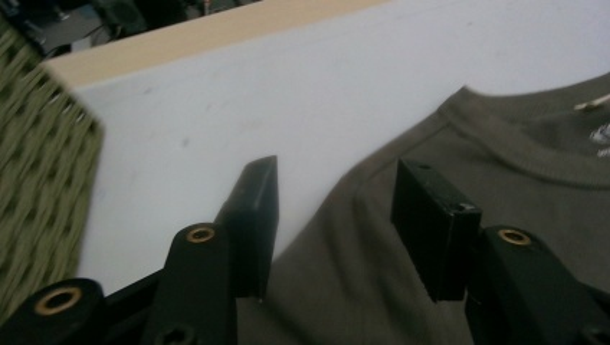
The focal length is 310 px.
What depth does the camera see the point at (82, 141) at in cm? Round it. 20 centimetres from the camera.
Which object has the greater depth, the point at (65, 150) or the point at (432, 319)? The point at (65, 150).
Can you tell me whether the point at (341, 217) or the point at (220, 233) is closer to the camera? The point at (220, 233) sits closer.
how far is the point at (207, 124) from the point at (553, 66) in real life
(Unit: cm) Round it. ~23 centimetres
